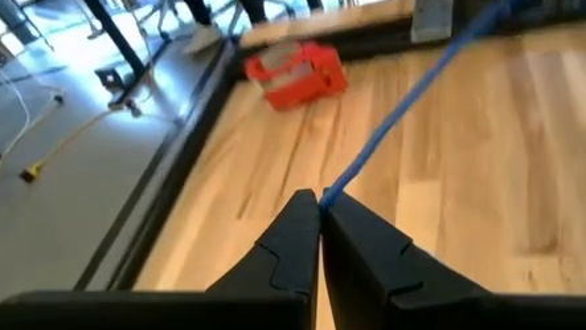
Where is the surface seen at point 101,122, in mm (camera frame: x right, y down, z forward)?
(-1240, -273, 2690)

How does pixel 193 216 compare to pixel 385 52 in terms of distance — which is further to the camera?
pixel 385 52

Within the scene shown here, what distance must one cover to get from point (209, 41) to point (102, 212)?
1427mm

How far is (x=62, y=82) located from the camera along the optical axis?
3.47m

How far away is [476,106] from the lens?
0.47 metres

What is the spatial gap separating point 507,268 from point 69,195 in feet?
7.59

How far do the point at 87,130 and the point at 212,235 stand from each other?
2547 mm

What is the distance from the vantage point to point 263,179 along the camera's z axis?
0.51m

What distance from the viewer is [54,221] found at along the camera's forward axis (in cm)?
208.6

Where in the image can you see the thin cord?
(414, 98)

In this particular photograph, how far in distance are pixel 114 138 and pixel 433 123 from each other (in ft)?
7.71

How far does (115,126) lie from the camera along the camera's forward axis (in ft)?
8.50

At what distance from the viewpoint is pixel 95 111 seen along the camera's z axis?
283.4 centimetres

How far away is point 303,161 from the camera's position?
0.50 m

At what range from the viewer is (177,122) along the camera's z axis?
2348 millimetres

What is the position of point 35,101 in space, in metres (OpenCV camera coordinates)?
(-2.123, -0.520, 3.380)

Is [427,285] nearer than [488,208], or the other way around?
[427,285]

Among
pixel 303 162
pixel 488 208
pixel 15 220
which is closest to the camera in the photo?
pixel 488 208
